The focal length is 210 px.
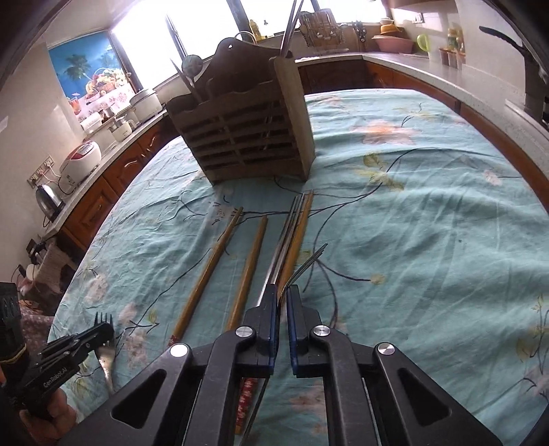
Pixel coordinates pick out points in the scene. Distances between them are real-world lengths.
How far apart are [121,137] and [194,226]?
1.619 meters

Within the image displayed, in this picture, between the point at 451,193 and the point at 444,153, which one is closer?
the point at 451,193

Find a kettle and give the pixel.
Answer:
(47, 199)

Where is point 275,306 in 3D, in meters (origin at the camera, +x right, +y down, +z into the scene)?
(-0.002, 0.034, 0.096)

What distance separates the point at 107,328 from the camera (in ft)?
0.477

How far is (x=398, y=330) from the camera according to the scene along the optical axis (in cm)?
10.5

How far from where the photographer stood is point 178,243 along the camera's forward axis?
21.8cm

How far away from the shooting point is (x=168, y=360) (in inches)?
2.08

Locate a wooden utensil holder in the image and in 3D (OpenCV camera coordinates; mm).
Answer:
(247, 137), at (-32, -101, 200)

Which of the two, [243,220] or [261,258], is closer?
[261,258]

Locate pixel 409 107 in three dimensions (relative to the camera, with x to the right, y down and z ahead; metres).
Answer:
(0.245, -0.239, 0.286)

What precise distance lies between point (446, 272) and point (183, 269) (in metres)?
0.227

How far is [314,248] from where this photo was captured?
16.4cm

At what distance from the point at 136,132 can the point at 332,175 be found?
141.4 centimetres

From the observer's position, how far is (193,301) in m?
0.159

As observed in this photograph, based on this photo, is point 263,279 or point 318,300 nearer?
point 318,300

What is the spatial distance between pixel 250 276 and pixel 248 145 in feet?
0.445

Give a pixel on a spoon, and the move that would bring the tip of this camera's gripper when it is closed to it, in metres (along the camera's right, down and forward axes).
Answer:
[190,65], offset (-0.116, -0.259, 0.062)

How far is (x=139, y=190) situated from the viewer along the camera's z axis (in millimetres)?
375

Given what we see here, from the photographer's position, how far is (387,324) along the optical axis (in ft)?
0.362
